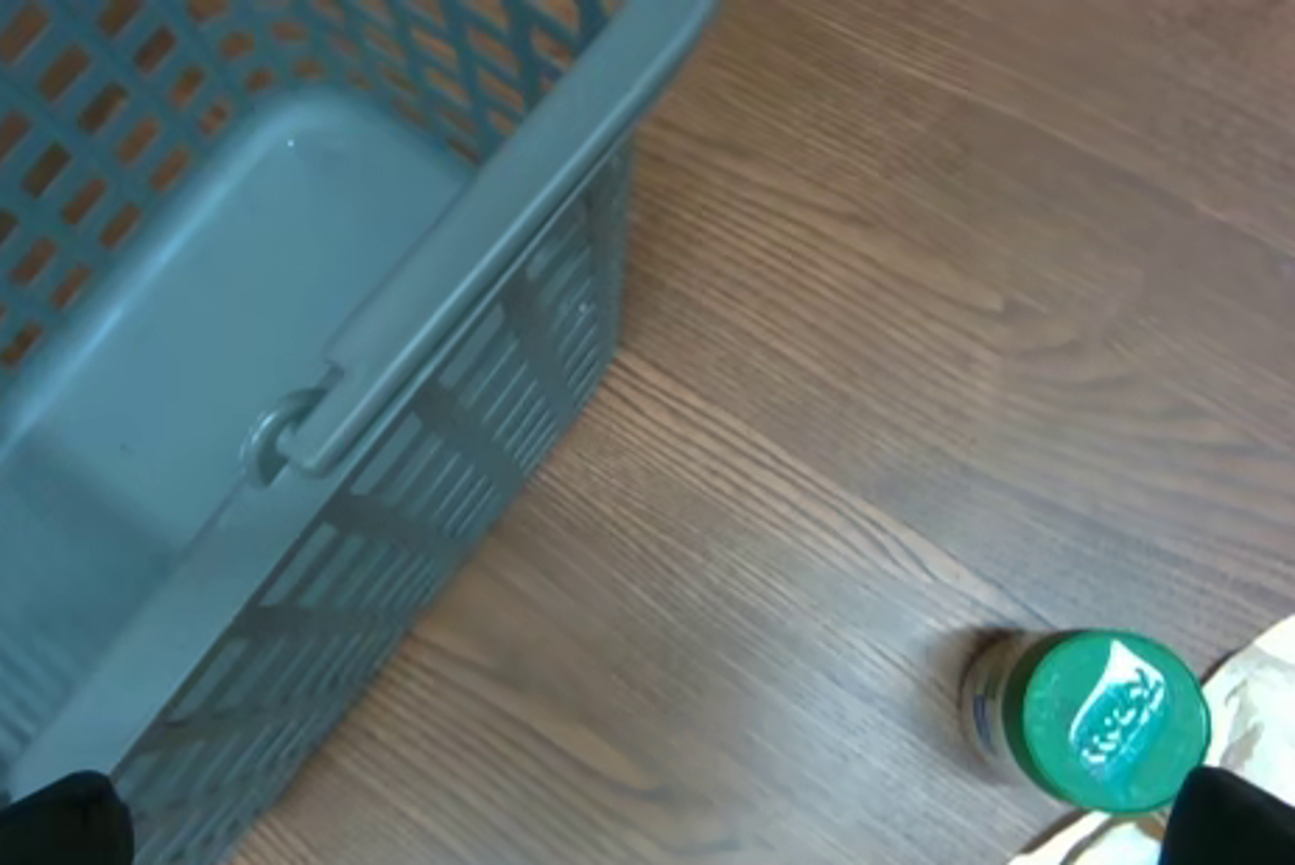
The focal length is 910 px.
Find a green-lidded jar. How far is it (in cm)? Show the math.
Location: (1081, 701)
Endpoints: (1086, 631), (1086, 807)
Size in pixels = 807 - 631 = 176 px
Actual size ≈ 6.2 cm
Distance = focal length × actual size / size in pixels = 910 × 6.2 / 176 = 32.1 cm
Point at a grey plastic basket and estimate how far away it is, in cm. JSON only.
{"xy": [169, 270], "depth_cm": 44.4}
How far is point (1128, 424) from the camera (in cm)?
42.4
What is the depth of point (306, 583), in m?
0.249
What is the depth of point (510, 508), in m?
0.445
